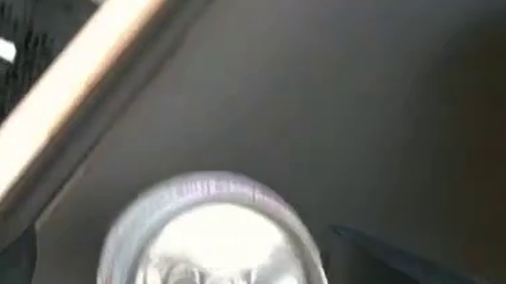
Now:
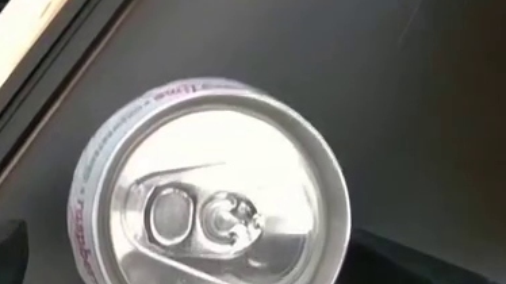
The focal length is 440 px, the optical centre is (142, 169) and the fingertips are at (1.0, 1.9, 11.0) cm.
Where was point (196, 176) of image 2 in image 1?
[203, 259]
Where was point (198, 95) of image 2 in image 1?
[212, 191]
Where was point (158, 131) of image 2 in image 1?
[174, 223]
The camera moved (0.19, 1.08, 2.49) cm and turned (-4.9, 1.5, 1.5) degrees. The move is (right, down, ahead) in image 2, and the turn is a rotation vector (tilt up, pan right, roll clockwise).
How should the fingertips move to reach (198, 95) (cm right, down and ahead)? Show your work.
Match in image 1: (212, 191)
Lens distortion: small
Corrected for the turn = (212, 191) rotated by (4.9, -1.5, -1.5) degrees = (200, 152)
Shift in y = 152 - 95 = 57 px
Pixels from centre = 152 - 169 = -17 px
Depth = (focal length × move down - pixels from centre × move ahead) / shift = (440 × 1.08 - (-17) × 2.49) / 57 = (475.2 - (-42.33)) / 57 = 517.53 / 57 = 9.1 cm
Right of the camera = (x - centre x) × depth / focal length = (198 - 142) × 9.1 / 440 = 1.2 cm
Down from the camera = (y - centre y) × depth / focal length = (95 - 169) × 9.1 / 440 = -1.5 cm
Offset = (right, down, depth) - fingertips = (1.2, -1.5, 9.1) - (1.0, 1.9, 11.0) = (0.2, -3.4, -1.9) cm
Would closing now pinch that exact spot? no
